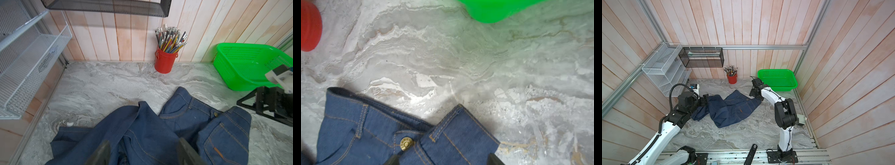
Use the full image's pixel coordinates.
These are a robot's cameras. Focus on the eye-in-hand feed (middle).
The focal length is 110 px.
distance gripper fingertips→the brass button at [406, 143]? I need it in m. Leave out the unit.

0.096

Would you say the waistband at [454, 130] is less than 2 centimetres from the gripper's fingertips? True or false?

False.

